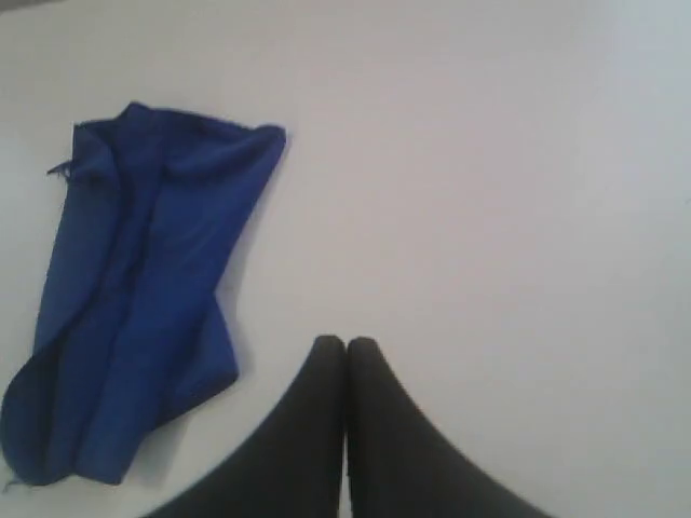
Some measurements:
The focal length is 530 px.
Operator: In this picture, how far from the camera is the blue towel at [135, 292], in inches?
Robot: 15.4 in
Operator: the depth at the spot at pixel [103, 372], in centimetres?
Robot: 36.0 cm
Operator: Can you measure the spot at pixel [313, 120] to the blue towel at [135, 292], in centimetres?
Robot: 20.5 cm
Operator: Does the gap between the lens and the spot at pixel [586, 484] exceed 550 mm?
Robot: no
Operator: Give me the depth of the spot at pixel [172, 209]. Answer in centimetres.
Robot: 42.5 cm
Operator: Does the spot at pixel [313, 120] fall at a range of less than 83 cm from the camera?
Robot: yes
